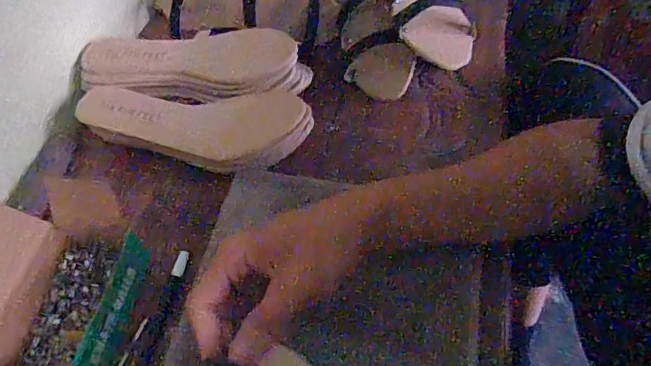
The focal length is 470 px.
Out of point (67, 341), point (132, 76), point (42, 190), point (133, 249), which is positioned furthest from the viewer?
point (132, 76)

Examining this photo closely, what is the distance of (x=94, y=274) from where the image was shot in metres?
0.380

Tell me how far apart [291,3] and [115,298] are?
347 mm

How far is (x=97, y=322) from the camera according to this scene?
36.5 cm

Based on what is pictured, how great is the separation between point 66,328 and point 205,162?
0.174m

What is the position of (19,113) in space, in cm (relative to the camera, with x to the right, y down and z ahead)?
(-31.0, -7.0, 47.1)

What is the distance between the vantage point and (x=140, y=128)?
0.450 m

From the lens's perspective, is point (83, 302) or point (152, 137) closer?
point (83, 302)

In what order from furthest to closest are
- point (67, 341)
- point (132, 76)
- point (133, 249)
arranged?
point (132, 76), point (133, 249), point (67, 341)

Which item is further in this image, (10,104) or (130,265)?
(10,104)

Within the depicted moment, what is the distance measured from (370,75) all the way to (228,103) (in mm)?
154

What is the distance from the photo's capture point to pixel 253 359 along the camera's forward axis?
0.878ft

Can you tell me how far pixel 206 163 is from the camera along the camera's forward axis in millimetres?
432

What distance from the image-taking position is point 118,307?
1.223 feet

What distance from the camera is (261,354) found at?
0.888 feet

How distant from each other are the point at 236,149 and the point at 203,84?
0.324ft

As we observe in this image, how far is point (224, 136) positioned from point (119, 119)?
0.361 ft

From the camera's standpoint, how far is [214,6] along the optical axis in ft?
1.815

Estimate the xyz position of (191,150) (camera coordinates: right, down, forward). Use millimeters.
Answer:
(-126, -31, 436)

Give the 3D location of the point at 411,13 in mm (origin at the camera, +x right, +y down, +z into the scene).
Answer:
(83, -165, 452)

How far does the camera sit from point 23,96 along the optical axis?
473mm

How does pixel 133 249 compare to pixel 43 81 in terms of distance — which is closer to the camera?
pixel 133 249

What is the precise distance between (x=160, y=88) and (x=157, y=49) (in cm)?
6.1
